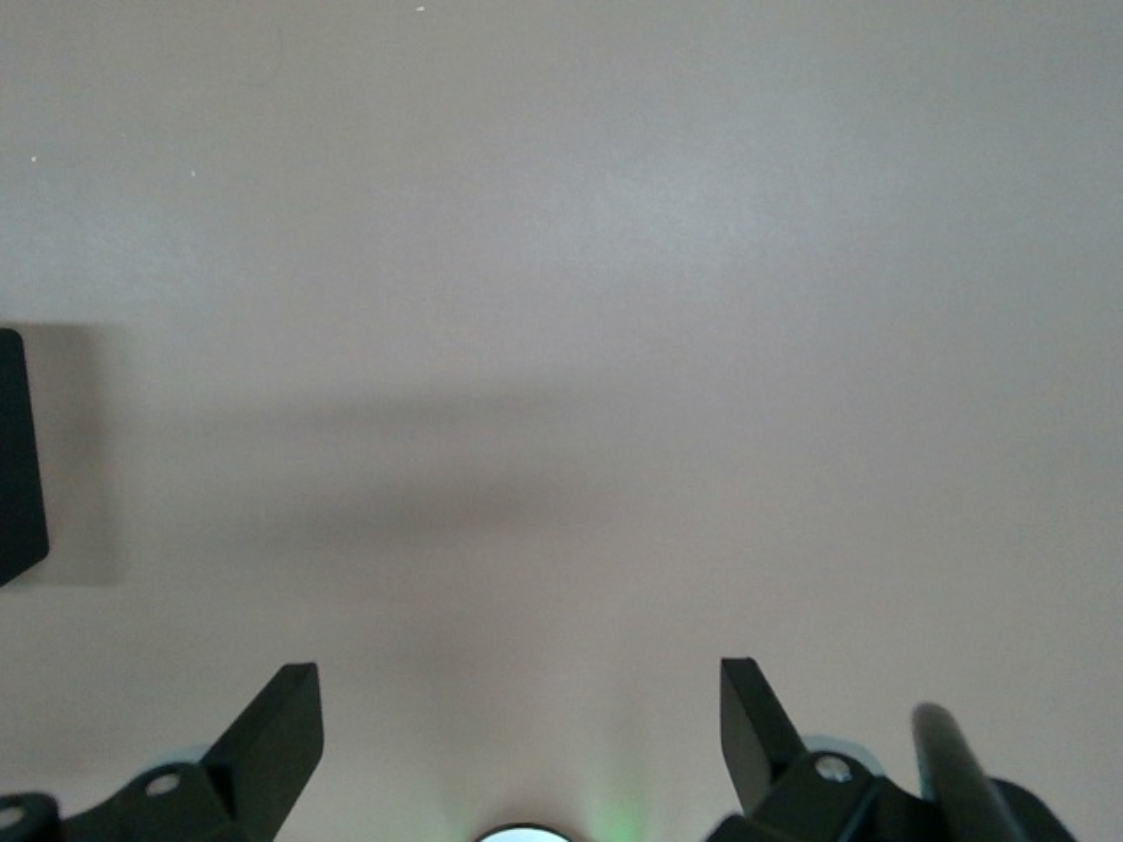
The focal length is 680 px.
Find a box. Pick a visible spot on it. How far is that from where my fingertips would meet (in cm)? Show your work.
Where the fingertips would meet: at (521, 670), depth ≈ 16.4 cm
Box: at (14, 456), depth ≈ 59.9 cm
Ahead = object depth - fingertip depth = 59.9 - 16.4 = 43.5 cm
Right of the fingertips ≈ -48.0 cm
Down from the fingertips ≈ -3.0 cm
Straight-line distance = sqrt(ahead^2 + right^2 + down^2) = sqrt(43.5^2 + (-48.0)^2 + (-3.0)^2) = 64.8 cm
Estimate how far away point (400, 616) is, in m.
0.662
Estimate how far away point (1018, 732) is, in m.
0.677
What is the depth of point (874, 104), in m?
0.567
